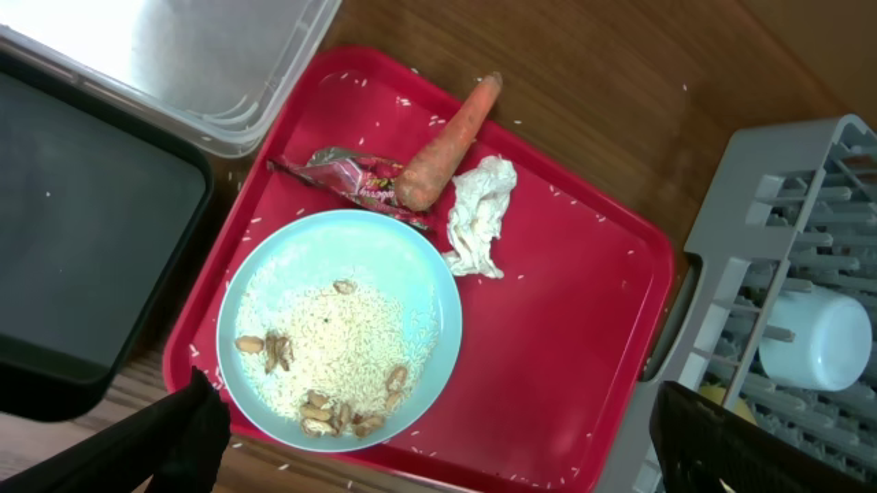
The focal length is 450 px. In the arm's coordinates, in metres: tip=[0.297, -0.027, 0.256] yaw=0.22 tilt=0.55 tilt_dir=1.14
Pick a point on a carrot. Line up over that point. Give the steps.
Carrot: at (428, 173)
Where the gripper would land: (317, 283)
Offset right in the image ≈ 0.078 m
Offset up in the image ≈ 0.085 m
Image right, in the arm's axes = (cos(yaw), sin(yaw)) = (cos(0.22), sin(0.22)) = (0.976, 0.218)
Image up, in the arm's axes = (-sin(yaw), cos(yaw)) = (-0.218, 0.976)
Move = offset right · image right + offset up · image up = 0.078 · (0.976, 0.218) + 0.085 · (-0.218, 0.976) = (0.058, 0.100) m
Goal = tip + move = (0.297, -0.027) + (0.058, 0.100) = (0.355, 0.073) m
Length of the move = √(0.058² + 0.100²) = 0.116 m
Already lined up (within 0.02 m)? 0.116 ≥ 0.02, so no
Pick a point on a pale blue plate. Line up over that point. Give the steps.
Pale blue plate: at (333, 241)
Where the gripper would land: (317, 283)
Offset right in the image ≈ 0.012 m
Offset up in the image ≈ 0.032 m
Image right, in the arm's axes = (cos(yaw), sin(yaw)) = (cos(0.22), sin(0.22)) = (0.976, 0.218)
Image up, in the arm's axes = (-sin(yaw), cos(yaw)) = (-0.218, 0.976)
Move = offset right · image right + offset up · image up = 0.012 · (0.976, 0.218) + 0.032 · (-0.218, 0.976) = (0.005, 0.034) m
Goal = tip + move = (0.297, -0.027) + (0.005, 0.034) = (0.302, 0.007) m
Length of the move = √(0.005² + 0.034²) = 0.034 m
Already lined up (within 0.02 m)? 0.034 ≥ 0.02, so no
